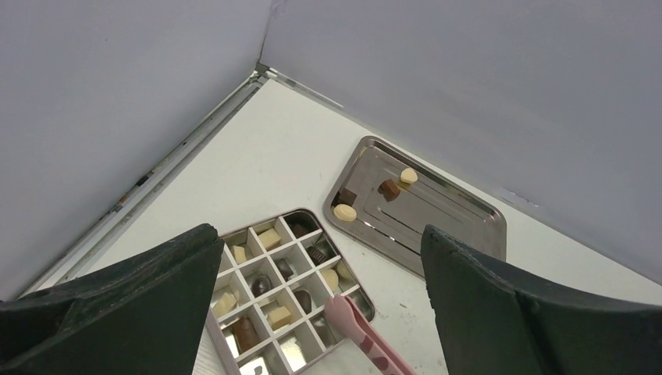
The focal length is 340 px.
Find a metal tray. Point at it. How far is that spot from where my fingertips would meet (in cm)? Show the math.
Where the fingertips would meet: at (317, 230), depth ≈ 14.9 cm
Metal tray: at (293, 345), depth ≈ 41.0 cm
Ahead = object depth − fingertip depth = 41.0 − 14.9 = 26.1 cm
Right of the fingertips ≈ -3.9 cm
Down from the fingertips ≈ 17.0 cm
Distance = √(ahead² + right² + down²) = √(26.1² + (-3.9)² + 17.0²) = 31.4 cm
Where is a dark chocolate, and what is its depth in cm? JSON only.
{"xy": [283, 267], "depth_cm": 44.7}
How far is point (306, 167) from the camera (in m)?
0.611
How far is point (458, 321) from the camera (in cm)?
10.5
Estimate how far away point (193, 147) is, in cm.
58.1
